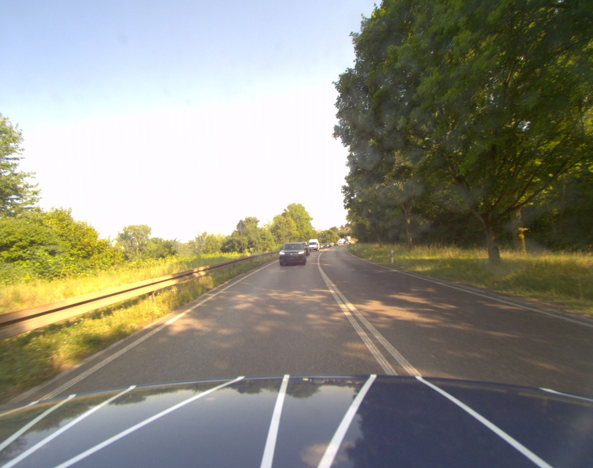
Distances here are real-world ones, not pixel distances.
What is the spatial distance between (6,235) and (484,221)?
70.5ft

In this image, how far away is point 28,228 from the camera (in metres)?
11.0

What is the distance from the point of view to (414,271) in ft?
43.8

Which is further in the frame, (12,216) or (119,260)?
(119,260)

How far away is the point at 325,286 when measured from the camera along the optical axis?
31.8 ft

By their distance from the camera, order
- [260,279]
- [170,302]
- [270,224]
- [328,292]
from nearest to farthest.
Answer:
[170,302] < [328,292] < [260,279] < [270,224]

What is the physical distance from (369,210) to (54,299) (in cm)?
3662

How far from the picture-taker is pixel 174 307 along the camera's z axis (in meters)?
6.48

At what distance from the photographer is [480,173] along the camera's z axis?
12.2 m

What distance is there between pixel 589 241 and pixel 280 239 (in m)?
53.0

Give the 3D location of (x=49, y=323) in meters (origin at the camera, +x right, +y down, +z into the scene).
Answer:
(-3.67, 1.33, 3.60)

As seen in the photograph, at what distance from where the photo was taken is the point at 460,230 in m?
36.9

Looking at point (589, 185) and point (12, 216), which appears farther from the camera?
point (589, 185)

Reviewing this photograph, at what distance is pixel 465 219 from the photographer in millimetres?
33094

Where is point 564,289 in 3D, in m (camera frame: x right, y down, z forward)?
(7.38, 1.54, 7.29)

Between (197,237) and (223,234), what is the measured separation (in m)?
8.05

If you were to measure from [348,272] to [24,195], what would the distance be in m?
17.3

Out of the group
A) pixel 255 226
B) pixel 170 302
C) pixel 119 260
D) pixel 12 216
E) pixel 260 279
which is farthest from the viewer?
pixel 255 226

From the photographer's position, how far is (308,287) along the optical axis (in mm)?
9547

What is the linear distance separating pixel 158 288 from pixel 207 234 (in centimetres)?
4755

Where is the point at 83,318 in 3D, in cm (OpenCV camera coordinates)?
(-362, 144, 413)

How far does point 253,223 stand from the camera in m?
52.8

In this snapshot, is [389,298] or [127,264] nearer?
[389,298]
